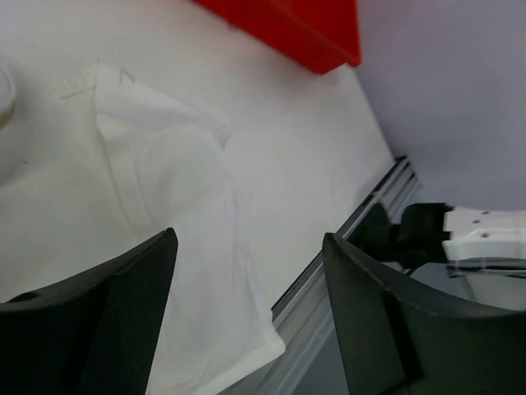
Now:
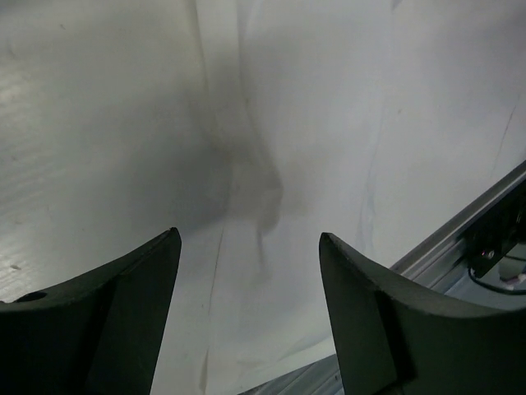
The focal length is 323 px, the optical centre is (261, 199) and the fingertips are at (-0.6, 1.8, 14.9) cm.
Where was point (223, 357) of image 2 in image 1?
[161, 385]
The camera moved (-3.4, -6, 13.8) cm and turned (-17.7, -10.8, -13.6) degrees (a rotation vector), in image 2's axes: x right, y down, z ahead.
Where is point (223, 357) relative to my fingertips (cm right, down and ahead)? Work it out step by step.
Same point in image 1: (161, 385)
Lens distortion: small
Corrected for the turn = (161, 385) rotated by (17.7, 10.8, 13.6) degrees = (208, 248)
Parallax in y = 248 - 357 = -109 px
Pixels from centre = 248 - 199 = 49 px
Depth = (focal length * move down - pixels from centre * move ahead) / parallax = (323 * (-6) - 49 * 13.8) / (-109) = (-1938 - 676.2) / (-109) = -2614.2 / (-109) = 24.0 cm
Right of the camera = (x - centre x) * depth / focal length = (223 - 261) * 24.0 / 323 = -2.8 cm
Down from the camera = (y - centre y) * depth / focal length = (357 - 199) * 24.0 / 323 = 11.7 cm
From the fingertips = (right, down, depth) - fingertips = (-2.8, 11.7, 24.0) - (-0.6, 1.8, 14.9) = (-2.2, 9.9, 9.1) cm
Between the fingers? no
